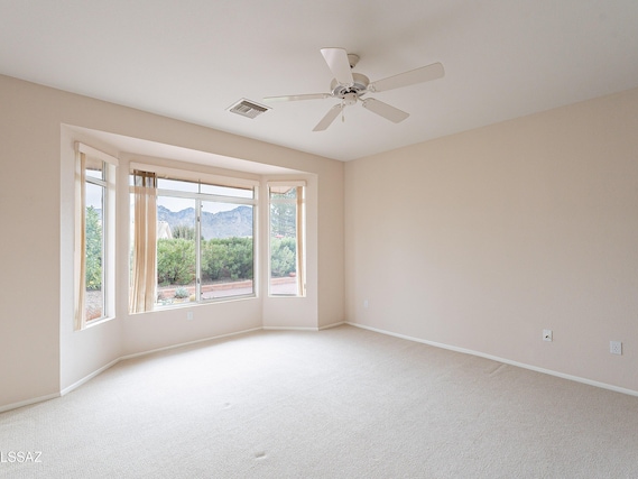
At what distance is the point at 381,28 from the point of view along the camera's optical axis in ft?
6.90

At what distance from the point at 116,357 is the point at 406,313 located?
3778mm

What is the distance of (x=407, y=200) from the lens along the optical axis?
15.4 ft

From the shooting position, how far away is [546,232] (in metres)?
3.52

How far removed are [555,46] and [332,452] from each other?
10.4 feet

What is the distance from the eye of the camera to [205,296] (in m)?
4.58

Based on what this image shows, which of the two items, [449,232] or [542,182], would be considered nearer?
[542,182]

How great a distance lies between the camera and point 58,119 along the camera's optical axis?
9.10 ft

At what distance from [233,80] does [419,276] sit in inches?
133

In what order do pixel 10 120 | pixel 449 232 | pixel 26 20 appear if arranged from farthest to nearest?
pixel 449 232 > pixel 10 120 > pixel 26 20

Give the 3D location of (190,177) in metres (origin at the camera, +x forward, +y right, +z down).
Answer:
(4.37, -1.80, -0.86)

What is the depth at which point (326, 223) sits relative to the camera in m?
5.27

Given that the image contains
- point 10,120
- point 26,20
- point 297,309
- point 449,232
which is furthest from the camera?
point 297,309

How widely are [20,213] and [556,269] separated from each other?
506cm

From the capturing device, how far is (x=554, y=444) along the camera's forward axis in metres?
2.26

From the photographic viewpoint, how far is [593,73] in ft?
9.01

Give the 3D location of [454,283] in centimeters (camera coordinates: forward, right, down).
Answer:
(422, 173, 56)

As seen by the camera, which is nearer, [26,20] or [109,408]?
[26,20]

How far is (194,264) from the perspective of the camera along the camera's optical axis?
4486mm

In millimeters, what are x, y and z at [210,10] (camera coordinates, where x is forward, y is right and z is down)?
(1890, -655, -1369)

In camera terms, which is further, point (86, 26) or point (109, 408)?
point (109, 408)

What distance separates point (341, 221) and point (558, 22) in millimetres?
3737

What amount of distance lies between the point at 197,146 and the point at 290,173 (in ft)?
5.28
